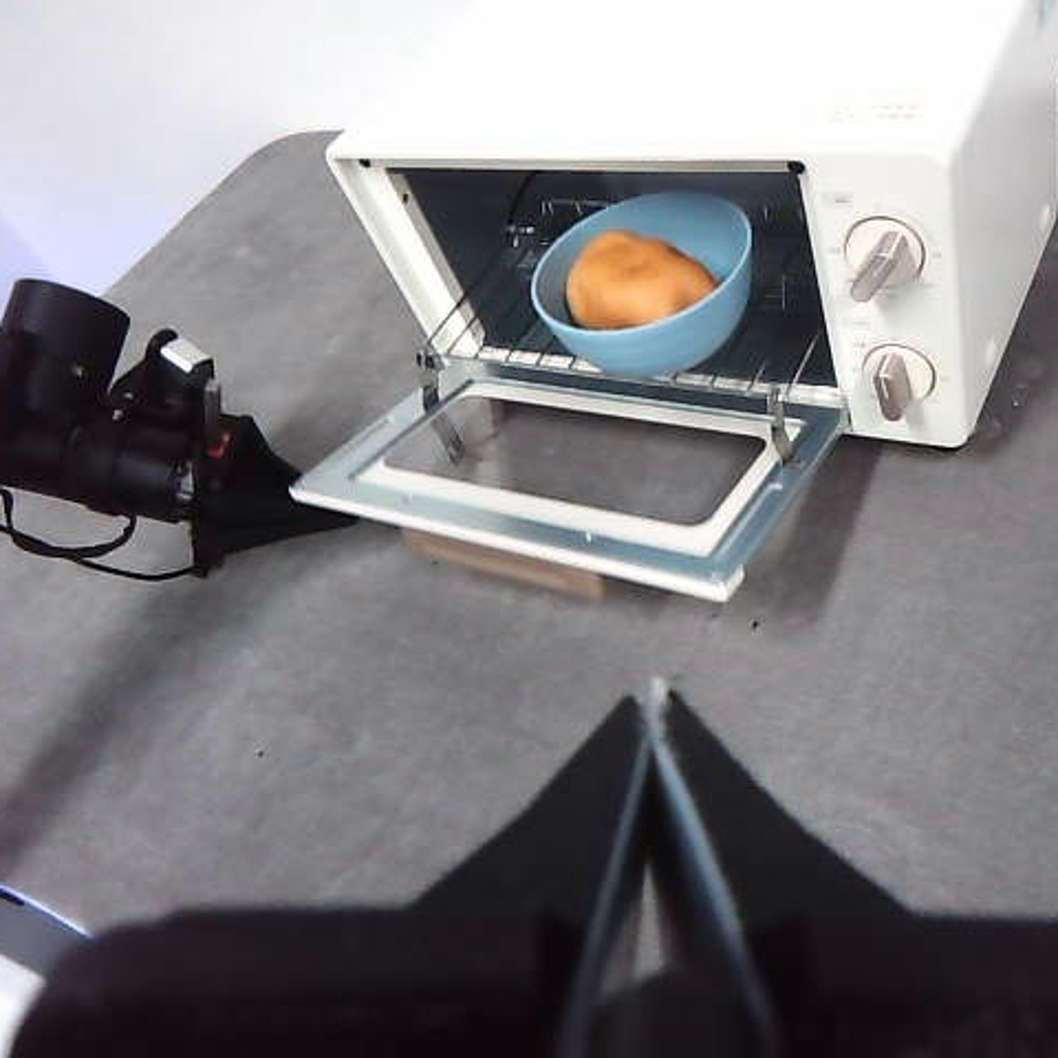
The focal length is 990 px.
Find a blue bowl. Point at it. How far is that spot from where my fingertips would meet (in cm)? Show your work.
Where the fingertips would meet: pixel (658, 717), depth ≈ 13.4 cm
Blue bowl: pixel (660, 349), depth ≈ 50.5 cm
Ahead = object depth - fingertip depth = 50.5 - 13.4 = 37.1 cm
Right of the fingertips ≈ 0.1 cm
Down from the fingertips ≈ -11.6 cm
Straight-line distance = √(ahead² + right² + down²) = √(37.1² + 0.1² + (-11.6)²) = 38.9 cm
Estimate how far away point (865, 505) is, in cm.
56.1
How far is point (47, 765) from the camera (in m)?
0.595
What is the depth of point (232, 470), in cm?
59.7
